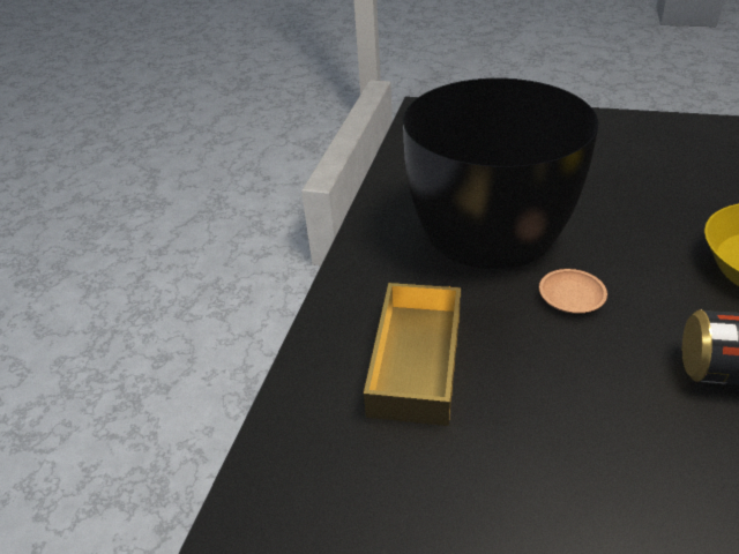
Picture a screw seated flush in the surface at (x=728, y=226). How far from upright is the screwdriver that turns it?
58 deg
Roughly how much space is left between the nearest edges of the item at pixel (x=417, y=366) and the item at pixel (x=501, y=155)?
2 in
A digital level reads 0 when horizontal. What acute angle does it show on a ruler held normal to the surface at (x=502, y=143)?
10 deg
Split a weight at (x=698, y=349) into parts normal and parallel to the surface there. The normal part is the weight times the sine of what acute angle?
1 deg
